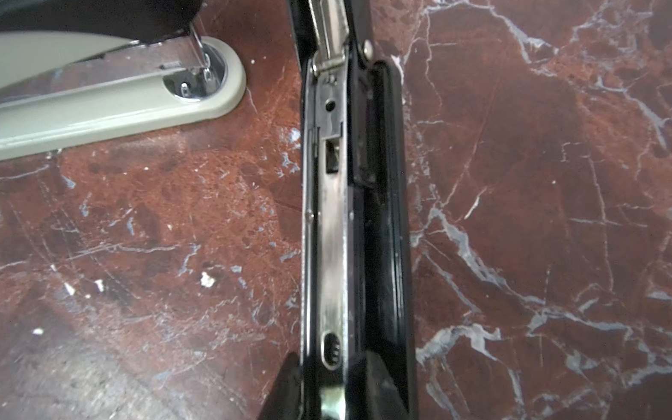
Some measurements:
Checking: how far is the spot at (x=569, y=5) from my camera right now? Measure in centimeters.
17.8cm.
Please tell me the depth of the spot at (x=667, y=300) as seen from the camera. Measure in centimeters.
15.0cm.
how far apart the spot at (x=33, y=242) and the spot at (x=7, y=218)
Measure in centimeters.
1.5cm.
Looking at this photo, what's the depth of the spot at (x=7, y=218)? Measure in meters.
0.116m.
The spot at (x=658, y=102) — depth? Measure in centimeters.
17.3cm.
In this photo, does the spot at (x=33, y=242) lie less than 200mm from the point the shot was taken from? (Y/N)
Y.
